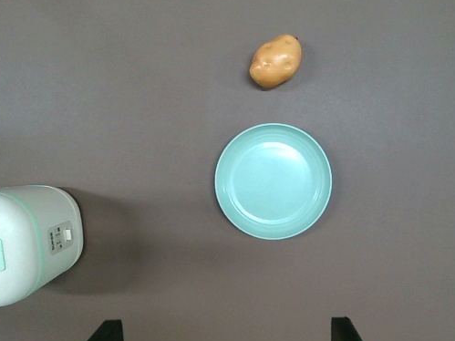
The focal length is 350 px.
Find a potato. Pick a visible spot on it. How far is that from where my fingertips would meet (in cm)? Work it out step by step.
Where the fingertips would meet: pixel (230, 314), depth ≈ 15.5 cm
Potato: pixel (276, 60), depth ≈ 54.6 cm
Ahead = object depth - fingertip depth = 54.6 - 15.5 = 39.1 cm
Right of the fingertips ≈ 4.7 cm
Down from the fingertips ≈ -26.1 cm
Total distance = sqrt(ahead^2 + right^2 + down^2) = sqrt(39.1^2 + 4.7^2 + (-26.1)^2) = 47.2 cm
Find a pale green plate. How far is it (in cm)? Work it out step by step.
Location: (274, 181)
Opposite edges: (214, 181), (332, 181)
Size in pixels = 332 - 214 = 118 px
Real size ≈ 20.0 cm
Distance = focal length * real size / size in pixels = 350 * 20.0 / 118 = 59.3 cm
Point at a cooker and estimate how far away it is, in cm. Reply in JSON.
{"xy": [13, 246], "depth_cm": 46.2}
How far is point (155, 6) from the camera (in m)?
0.593
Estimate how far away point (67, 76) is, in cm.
60.9
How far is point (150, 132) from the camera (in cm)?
61.5
